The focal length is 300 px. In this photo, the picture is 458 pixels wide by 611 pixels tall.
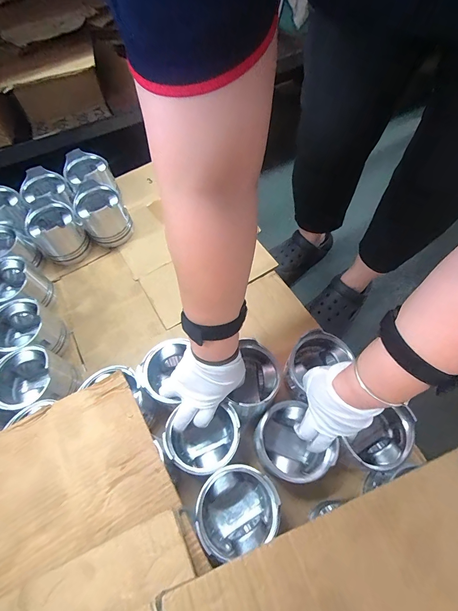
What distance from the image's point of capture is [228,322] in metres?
0.345

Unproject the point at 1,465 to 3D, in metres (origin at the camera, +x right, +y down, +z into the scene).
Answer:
(-0.303, 0.212, 0.397)

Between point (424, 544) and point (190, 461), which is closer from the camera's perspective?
point (424, 544)

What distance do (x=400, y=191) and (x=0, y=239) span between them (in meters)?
0.856

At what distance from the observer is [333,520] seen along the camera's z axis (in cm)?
34.6

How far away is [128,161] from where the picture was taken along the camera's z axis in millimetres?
870

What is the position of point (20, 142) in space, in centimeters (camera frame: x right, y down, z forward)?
(-52.4, -40.9, 75.3)

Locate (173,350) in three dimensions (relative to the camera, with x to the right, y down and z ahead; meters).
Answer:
(-0.094, 0.076, 0.506)

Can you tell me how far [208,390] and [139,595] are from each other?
0.723ft

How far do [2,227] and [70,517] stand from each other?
1.970 ft

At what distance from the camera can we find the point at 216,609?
12.00 inches

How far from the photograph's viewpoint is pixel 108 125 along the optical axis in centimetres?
80.8

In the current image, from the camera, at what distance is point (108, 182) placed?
2.425 feet

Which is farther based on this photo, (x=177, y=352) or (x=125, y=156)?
(x=125, y=156)

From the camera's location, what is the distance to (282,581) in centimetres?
31.6

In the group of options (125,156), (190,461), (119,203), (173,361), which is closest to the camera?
(190,461)

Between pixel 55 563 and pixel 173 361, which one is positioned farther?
pixel 173 361

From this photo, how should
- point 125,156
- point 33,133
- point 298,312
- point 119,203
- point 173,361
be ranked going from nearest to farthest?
point 173,361, point 298,312, point 119,203, point 33,133, point 125,156

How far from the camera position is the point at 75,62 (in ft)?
2.173

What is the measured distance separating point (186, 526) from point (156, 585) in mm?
57

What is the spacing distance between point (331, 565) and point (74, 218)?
0.737 metres

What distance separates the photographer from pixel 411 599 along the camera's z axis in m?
0.311

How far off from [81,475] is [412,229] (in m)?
0.673
